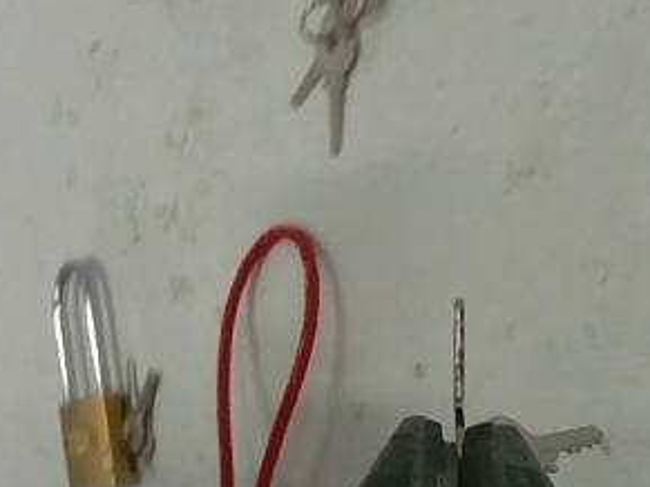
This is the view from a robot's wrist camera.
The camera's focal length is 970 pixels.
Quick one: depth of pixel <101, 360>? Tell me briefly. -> Estimated at 50.8cm.
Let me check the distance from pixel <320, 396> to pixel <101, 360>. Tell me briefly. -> Around 18.5cm.
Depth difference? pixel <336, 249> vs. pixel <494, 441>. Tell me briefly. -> Close to 22.4cm.
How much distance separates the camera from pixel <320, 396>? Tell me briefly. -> I'd estimate 35.9cm.
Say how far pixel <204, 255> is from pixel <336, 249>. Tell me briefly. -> Straight line: 9.3cm.
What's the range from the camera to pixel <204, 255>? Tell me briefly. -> Looks like 42.5cm.
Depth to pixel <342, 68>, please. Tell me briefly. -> The depth is 34.4cm.
